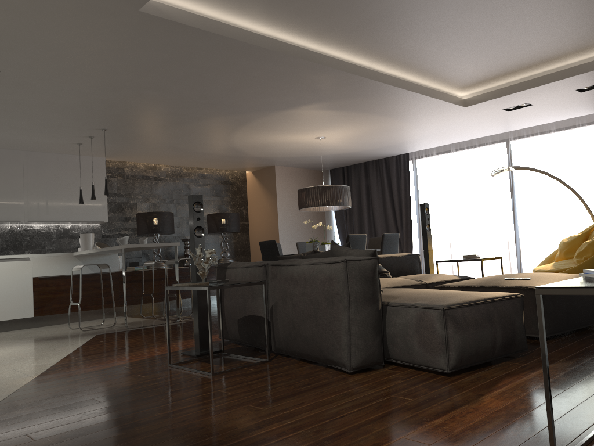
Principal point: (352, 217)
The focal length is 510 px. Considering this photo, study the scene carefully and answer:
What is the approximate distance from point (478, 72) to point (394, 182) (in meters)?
4.20

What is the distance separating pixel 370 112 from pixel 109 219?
15.9ft

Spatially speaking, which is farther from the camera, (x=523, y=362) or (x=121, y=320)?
(x=121, y=320)

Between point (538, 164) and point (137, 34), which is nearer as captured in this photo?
point (137, 34)

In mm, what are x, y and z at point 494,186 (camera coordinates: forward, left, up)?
(8899, -2466, 544)

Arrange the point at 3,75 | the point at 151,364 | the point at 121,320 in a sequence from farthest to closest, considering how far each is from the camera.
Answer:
1. the point at 121,320
2. the point at 3,75
3. the point at 151,364

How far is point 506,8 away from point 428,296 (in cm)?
268

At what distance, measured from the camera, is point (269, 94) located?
557 cm

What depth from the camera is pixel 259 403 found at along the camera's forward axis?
2532mm

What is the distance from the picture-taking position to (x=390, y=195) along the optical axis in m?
10.0

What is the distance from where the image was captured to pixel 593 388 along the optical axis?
94.3 inches

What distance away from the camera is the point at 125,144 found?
7.38 m

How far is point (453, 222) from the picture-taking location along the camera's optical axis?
939cm

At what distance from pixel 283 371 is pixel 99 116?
429 centimetres

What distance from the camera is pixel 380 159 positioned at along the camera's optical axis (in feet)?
33.4

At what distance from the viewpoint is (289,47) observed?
4.54 meters

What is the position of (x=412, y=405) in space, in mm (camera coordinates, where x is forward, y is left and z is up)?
(2323, -270, -854)

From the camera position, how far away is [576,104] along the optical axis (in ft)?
22.5

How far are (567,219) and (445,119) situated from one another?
2678 mm

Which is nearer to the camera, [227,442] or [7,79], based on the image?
[227,442]

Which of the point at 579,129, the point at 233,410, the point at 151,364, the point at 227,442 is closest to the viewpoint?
the point at 227,442

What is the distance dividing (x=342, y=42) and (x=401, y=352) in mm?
3028

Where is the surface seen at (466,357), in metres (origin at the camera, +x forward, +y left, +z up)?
(2.83, -0.63, -0.77)
